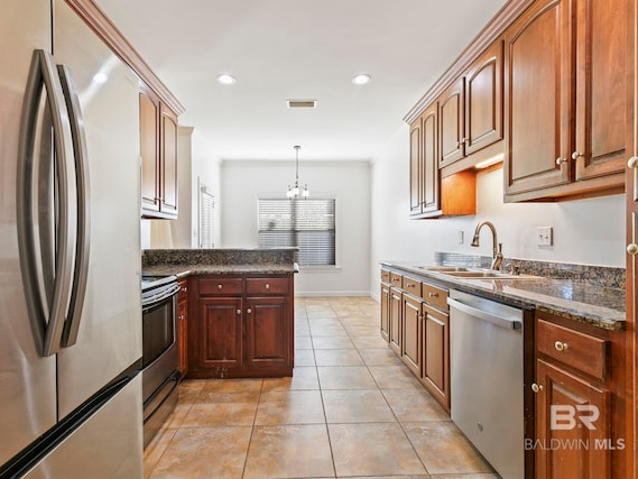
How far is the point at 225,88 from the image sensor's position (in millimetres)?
3303

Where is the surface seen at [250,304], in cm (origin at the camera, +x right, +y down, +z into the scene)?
(-59, 56, 295)

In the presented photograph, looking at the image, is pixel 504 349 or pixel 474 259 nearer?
pixel 504 349

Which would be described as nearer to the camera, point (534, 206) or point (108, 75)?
point (108, 75)

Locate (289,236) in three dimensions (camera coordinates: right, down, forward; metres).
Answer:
(-0.59, -0.07, 6.87)

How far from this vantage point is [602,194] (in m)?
1.84

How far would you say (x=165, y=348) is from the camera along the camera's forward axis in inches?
92.1

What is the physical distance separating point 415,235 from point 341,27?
280 centimetres

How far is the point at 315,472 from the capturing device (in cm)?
180

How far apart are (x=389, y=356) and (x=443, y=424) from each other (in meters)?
1.26

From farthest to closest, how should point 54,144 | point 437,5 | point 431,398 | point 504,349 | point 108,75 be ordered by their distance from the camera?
point 431,398
point 437,5
point 504,349
point 108,75
point 54,144

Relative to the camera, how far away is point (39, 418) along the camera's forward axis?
2.48ft

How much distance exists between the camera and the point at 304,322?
4894mm

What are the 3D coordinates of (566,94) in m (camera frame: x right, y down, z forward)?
(1.16, -0.68, 1.68)

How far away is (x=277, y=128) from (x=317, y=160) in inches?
84.6

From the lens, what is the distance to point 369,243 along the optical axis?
22.8ft

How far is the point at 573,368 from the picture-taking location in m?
1.31

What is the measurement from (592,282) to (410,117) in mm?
2513

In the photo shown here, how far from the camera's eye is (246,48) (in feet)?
8.51

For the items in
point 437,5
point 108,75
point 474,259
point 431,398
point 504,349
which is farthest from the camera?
point 474,259

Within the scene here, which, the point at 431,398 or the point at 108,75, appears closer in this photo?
the point at 108,75

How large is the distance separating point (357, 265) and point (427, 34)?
15.9ft

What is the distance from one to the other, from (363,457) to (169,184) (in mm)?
2784
